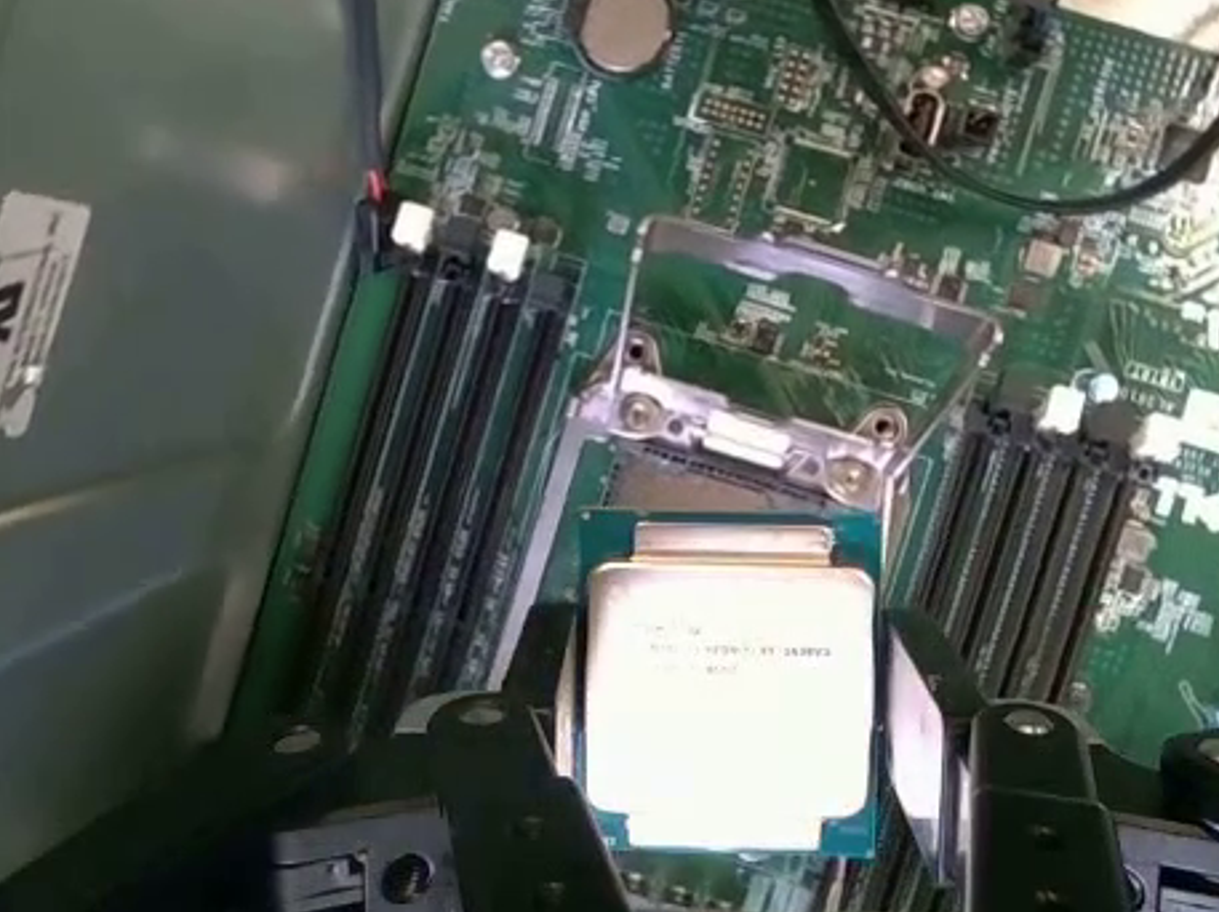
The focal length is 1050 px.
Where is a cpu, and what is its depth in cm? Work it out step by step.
Location: (726, 700)
Opposite edges: (724, 852), (732, 519)
Size in the image = √((732 − 724)² + (852 − 519)²) = 333 px
Physical size ≈ 4.4 cm
Distance from the camera = focal length × physical size ÷ size in the image = 1050 × 4.4 ÷ 333 = 13.9 cm
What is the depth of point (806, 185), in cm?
22.8
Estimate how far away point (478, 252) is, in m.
0.21
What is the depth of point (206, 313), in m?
0.17
